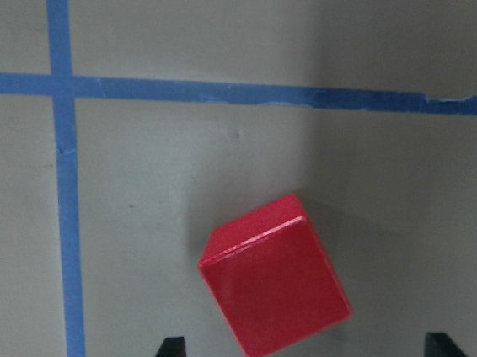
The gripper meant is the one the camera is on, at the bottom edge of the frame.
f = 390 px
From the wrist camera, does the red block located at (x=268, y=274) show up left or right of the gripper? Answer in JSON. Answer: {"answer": "left"}
